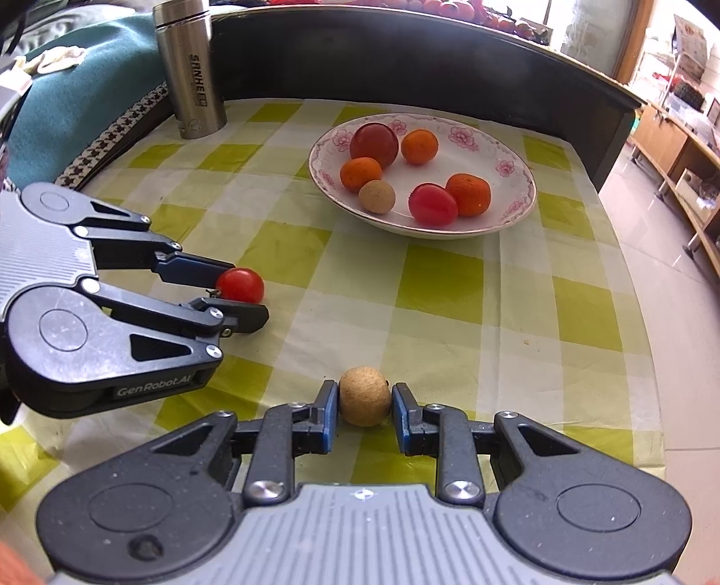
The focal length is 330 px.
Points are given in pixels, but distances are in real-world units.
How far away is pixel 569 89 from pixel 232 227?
0.409 metres

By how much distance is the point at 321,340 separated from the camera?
0.192 m

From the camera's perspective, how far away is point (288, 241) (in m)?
0.236

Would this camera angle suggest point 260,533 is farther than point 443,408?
No

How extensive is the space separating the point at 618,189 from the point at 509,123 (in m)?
1.109

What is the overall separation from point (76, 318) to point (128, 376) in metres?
0.028

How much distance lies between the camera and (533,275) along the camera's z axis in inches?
8.70

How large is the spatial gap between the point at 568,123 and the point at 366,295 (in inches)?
14.52

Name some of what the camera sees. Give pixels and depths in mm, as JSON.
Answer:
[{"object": "tan longan", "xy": [365, 396], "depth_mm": 133}]

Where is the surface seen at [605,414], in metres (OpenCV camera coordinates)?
(0.148, 0.062, 0.159)

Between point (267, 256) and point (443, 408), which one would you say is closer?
point (443, 408)

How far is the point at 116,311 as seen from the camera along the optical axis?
101 mm

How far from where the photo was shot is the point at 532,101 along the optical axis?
12.39 inches

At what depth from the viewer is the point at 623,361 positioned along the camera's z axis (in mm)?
178

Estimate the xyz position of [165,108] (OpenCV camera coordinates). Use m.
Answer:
(-0.303, -0.314, 0.377)

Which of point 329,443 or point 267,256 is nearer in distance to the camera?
point 329,443

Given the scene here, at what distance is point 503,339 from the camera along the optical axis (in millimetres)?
192

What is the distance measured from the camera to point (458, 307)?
0.206 metres
